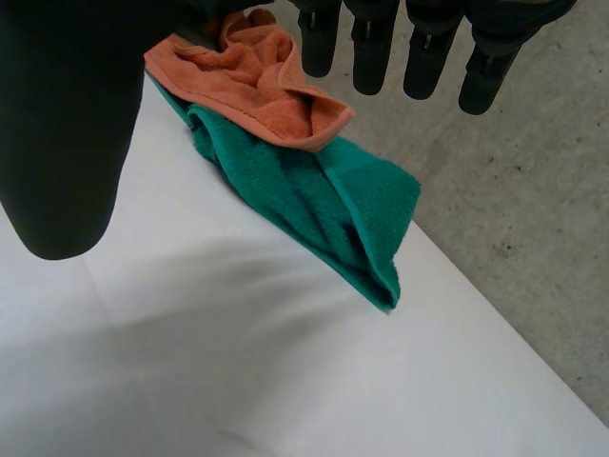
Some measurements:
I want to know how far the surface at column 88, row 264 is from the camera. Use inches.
Approximately 7.1 inches.

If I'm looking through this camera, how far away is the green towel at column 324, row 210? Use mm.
About 304 millimetres.

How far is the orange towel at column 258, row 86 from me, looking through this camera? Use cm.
Roughly 41.2 centimetres from the viewpoint.

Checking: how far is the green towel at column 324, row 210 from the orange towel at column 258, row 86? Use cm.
roughly 18.9 centimetres

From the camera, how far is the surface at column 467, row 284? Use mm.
That's 562 millimetres.

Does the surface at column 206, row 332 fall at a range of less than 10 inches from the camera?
Yes

